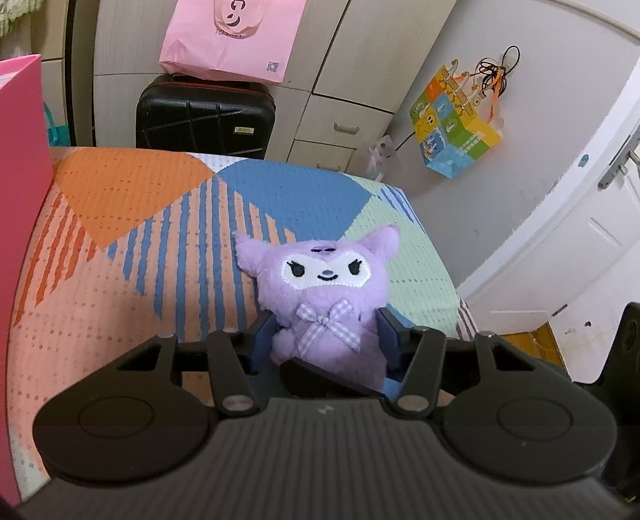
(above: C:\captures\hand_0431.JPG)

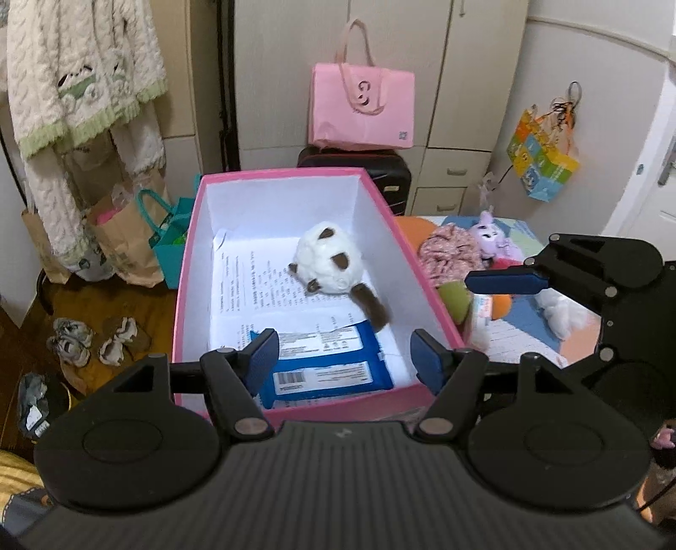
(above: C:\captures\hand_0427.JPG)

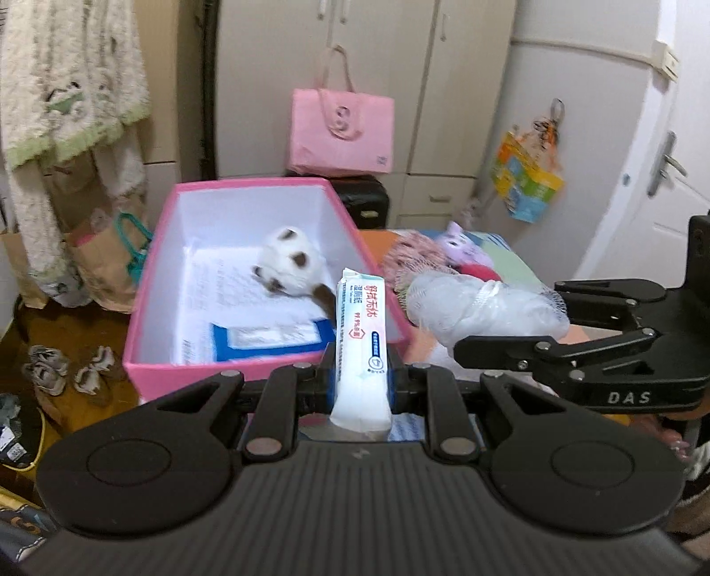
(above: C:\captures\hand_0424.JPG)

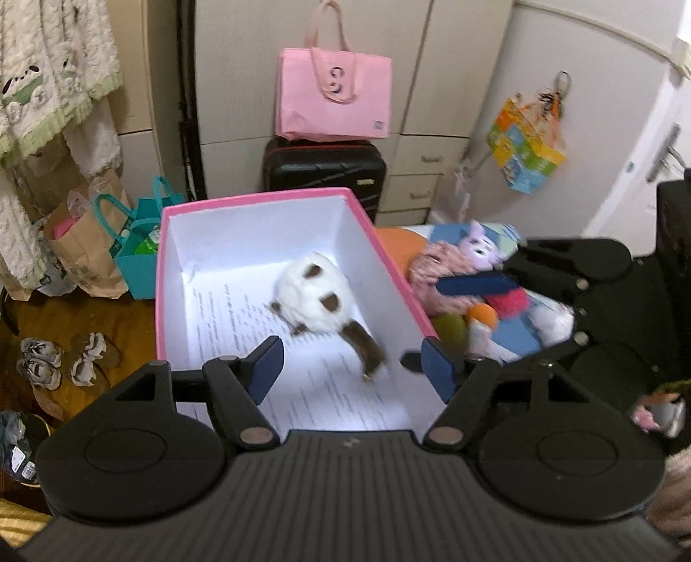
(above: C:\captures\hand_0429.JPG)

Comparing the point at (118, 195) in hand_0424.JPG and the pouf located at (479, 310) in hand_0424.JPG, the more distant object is the point at (118, 195) in hand_0424.JPG.
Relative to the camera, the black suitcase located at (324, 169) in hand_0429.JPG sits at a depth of 0.868 meters.
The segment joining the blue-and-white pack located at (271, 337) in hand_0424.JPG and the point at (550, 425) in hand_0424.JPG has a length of 0.296 meters.
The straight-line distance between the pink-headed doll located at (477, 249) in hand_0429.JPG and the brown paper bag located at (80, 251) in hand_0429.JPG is 0.999 meters.
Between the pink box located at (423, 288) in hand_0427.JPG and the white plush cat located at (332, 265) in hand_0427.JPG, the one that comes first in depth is the pink box.
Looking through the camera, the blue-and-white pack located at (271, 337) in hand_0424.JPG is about 0.324 meters away.
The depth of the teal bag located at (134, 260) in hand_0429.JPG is 0.744 meters.
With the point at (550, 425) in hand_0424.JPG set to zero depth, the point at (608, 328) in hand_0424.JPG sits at 0.111 meters.
